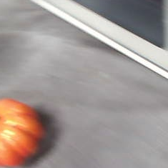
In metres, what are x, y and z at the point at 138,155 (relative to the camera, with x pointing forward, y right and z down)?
(0.369, 0.063, 0.083)

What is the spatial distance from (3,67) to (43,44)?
0.235 feet

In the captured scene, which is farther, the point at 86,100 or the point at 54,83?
the point at 54,83

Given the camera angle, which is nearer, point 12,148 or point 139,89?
point 12,148

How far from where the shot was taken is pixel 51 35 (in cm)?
51.5

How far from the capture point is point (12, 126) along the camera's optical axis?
0.368 m

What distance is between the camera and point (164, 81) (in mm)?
422

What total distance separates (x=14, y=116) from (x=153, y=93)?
0.580 feet

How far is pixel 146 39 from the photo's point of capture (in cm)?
37.7

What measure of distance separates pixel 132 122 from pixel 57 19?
228 millimetres

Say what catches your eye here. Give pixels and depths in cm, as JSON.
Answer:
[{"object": "pumpkin", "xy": [4, 131], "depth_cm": 36.5}, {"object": "steamer", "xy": [148, 11], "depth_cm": 33.8}]

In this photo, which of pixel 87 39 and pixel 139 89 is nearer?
pixel 139 89

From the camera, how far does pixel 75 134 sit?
0.403m

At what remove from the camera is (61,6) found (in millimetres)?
484

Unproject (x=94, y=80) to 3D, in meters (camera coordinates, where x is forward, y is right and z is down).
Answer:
(0.446, 0.015, -0.005)

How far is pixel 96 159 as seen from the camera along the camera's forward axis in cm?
37.7

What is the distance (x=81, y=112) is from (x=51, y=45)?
134 millimetres

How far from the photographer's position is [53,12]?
20.31 inches
